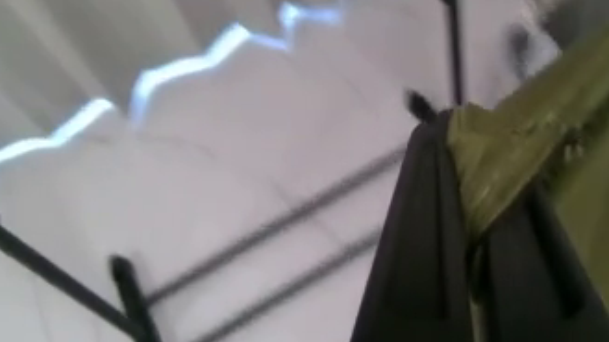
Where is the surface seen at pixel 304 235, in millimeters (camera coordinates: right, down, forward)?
(7, 133, 1250)

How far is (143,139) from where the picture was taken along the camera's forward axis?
151.5cm

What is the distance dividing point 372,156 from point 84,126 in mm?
735

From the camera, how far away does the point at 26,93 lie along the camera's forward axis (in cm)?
147.2

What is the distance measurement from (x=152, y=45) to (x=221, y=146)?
12.77 inches

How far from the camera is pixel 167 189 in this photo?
141.2 cm

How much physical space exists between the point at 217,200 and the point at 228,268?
17.6 centimetres

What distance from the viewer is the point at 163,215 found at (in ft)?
4.506

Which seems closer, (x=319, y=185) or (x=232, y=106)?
(x=319, y=185)

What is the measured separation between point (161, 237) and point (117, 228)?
11.2 cm

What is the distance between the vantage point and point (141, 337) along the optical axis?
1.156 meters

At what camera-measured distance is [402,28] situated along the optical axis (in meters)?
1.540

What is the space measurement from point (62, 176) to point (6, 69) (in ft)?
0.869

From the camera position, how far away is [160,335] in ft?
3.963

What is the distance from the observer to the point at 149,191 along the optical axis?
4.659 ft

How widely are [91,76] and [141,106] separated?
145 millimetres

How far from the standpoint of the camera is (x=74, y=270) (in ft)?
4.408

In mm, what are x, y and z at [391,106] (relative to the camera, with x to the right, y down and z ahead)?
(209, -152, 1399)

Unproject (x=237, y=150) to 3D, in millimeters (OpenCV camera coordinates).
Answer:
(-144, -47, 1427)

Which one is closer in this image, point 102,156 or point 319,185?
point 319,185
